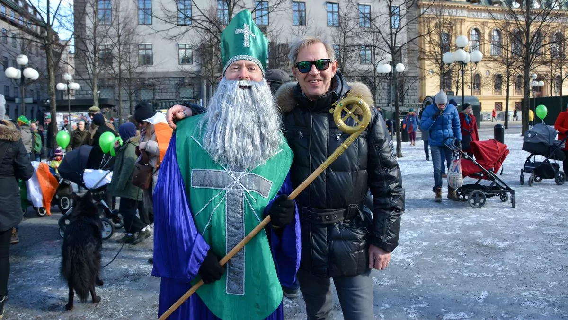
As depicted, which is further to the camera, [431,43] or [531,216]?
[431,43]

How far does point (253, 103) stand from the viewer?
2.29 m

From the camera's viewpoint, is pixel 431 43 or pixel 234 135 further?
pixel 431 43

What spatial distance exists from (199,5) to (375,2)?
13.7 meters

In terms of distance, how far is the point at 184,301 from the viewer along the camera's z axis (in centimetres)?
220

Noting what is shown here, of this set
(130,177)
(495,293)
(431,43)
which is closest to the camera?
(495,293)

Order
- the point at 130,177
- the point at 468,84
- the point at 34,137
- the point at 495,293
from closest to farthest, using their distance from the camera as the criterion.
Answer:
1. the point at 495,293
2. the point at 130,177
3. the point at 34,137
4. the point at 468,84

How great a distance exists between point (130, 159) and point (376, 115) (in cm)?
420

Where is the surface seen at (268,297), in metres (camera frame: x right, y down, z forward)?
(-0.08, 0.67, 2.17)

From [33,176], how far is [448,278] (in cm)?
656

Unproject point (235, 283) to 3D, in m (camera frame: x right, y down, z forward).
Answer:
(-0.24, 0.61, 2.20)

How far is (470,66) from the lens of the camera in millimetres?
45594

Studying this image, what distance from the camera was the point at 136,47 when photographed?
3306 cm

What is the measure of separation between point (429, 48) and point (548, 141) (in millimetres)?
31271

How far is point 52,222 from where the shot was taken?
7617mm

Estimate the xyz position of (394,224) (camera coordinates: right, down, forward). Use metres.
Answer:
(0.59, 0.34, 2.35)

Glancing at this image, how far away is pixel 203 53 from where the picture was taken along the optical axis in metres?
15.5

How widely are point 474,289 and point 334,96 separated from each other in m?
2.72

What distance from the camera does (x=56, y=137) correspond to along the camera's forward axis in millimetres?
9742

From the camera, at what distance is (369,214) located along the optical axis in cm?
245

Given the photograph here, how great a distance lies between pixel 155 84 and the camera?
35.9 meters

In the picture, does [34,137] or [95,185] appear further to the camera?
[34,137]

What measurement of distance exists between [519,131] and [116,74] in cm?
2324
